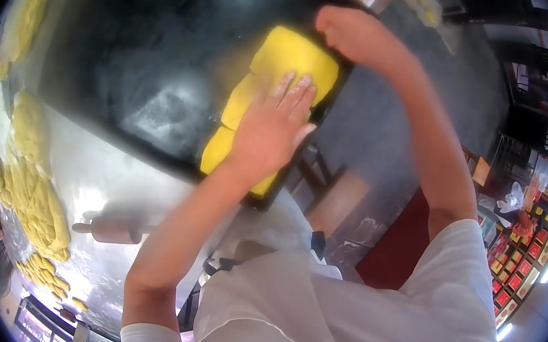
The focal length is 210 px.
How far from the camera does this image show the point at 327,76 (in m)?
0.32

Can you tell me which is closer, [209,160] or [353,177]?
[209,160]

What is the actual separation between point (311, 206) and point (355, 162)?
1064 mm

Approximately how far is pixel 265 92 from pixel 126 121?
25.6 centimetres

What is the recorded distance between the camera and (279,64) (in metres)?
0.30

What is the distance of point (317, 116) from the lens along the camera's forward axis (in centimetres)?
34.2

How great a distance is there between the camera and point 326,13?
0.729 feet

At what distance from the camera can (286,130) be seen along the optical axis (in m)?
0.30

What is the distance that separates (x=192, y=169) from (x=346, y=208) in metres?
0.55

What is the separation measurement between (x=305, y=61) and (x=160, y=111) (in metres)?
0.25

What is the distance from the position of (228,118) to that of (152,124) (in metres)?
0.14

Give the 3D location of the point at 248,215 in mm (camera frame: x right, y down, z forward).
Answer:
(-62, 107, 494)

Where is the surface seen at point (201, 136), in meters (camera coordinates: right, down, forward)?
(-0.123, -0.057, 0.333)

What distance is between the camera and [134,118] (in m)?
0.30

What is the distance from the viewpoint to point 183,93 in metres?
0.30

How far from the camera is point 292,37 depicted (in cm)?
28.2

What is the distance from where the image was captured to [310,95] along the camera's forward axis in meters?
0.31

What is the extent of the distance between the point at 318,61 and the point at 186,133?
0.25 meters

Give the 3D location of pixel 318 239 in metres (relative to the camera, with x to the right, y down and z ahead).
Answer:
(0.092, 0.145, 0.418)
